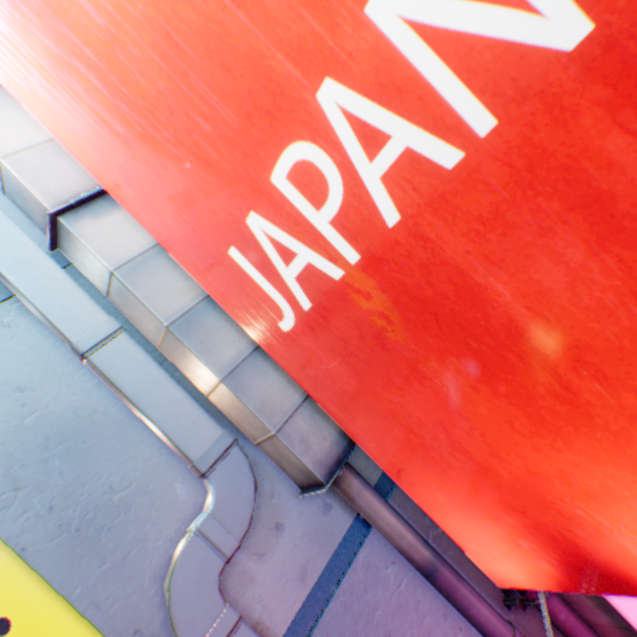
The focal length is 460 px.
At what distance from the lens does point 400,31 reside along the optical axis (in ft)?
4.44

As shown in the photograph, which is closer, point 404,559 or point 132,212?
point 132,212

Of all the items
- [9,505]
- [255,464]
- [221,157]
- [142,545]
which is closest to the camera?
[221,157]

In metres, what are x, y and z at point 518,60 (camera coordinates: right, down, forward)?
(0.56, -0.72, 1.21)

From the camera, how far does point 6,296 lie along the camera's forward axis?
10.4 ft

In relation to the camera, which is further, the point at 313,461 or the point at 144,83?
the point at 313,461

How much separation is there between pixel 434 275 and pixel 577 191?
633 mm

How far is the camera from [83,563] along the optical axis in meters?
2.78

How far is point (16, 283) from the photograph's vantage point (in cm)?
305

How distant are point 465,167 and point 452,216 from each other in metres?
0.19

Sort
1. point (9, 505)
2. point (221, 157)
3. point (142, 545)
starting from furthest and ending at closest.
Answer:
1. point (142, 545)
2. point (9, 505)
3. point (221, 157)

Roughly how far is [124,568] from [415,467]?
6.06ft

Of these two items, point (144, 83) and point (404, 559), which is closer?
point (144, 83)

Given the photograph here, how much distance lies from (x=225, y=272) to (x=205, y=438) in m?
1.19

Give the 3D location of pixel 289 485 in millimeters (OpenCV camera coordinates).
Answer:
(-202, 1242, 3460)

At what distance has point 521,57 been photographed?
120 centimetres

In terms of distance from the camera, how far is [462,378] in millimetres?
2091

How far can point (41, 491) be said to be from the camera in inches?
111

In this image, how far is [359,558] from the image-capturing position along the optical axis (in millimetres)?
3468

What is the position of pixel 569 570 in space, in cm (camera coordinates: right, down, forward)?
(141, 140, 250)

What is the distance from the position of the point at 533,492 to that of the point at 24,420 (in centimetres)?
297

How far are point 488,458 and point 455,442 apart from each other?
0.18 metres

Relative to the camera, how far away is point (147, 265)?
10.4ft
